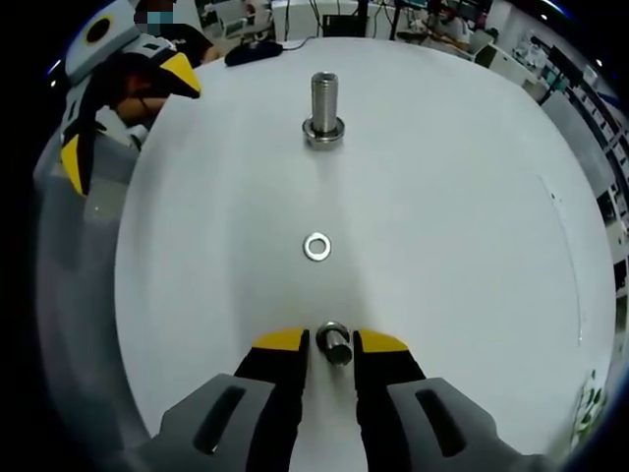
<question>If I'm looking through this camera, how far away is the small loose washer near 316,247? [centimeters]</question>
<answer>Around 14.1 cm</answer>
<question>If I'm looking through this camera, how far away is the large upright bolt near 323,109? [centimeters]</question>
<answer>Around 13.3 cm</answer>
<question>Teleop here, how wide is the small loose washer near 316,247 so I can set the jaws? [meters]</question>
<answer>Around 0.018 m</answer>
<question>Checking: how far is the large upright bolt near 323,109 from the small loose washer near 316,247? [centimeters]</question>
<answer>Around 10.2 cm</answer>
